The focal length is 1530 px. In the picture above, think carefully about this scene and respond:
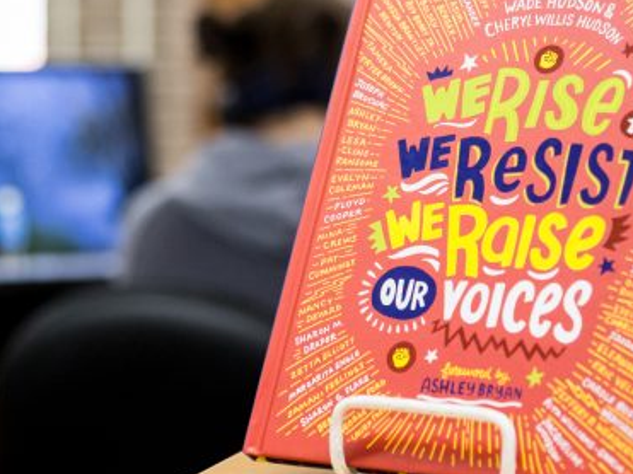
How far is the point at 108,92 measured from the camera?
255 centimetres

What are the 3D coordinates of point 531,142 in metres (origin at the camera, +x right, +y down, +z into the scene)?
(0.10, -0.04, 0.69)

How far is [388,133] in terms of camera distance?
72cm

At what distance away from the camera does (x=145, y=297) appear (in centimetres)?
138

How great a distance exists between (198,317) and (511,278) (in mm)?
700

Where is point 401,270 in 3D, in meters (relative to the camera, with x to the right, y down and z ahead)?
(0.04, 0.02, 0.70)

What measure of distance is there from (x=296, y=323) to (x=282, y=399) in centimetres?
4

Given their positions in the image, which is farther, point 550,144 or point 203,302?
point 203,302

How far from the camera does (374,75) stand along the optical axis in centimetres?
74

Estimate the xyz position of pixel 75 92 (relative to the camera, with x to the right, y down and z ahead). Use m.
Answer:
(-0.40, -0.24, 2.51)

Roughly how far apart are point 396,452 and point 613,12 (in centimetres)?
22

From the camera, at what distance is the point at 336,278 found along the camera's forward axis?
28.1 inches

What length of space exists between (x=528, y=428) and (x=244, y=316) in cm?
72

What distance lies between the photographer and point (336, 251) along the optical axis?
718mm

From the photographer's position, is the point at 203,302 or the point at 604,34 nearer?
the point at 604,34

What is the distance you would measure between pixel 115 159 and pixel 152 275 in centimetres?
62

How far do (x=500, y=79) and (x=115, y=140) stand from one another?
190cm

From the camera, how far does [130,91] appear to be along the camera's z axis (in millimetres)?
2575

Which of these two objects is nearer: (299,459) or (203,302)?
(299,459)

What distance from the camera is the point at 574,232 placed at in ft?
2.20
